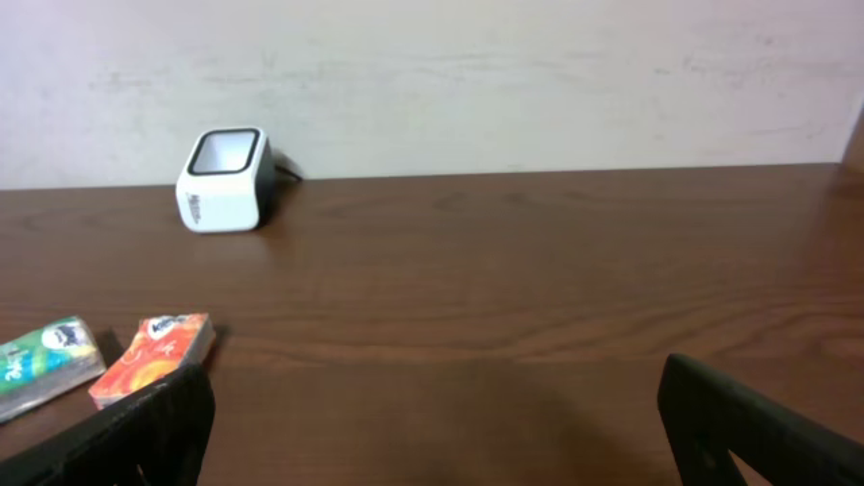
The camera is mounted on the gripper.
The teal packet seen at (51, 358), compared to the white barcode scanner, appears on the left side in the image.
Relative to the gripper, the orange-red packet seen at (172, 339) is on the left.
the white barcode scanner is the destination; in depth from the camera, the orange-red packet seen at (172, 339) goes farther
Along the camera's depth axis, the teal packet seen at (51, 358) relative to the white barcode scanner is closer.
In image terms, the vertical direction the white barcode scanner must move to reach the teal packet seen at (51, 358) is down.
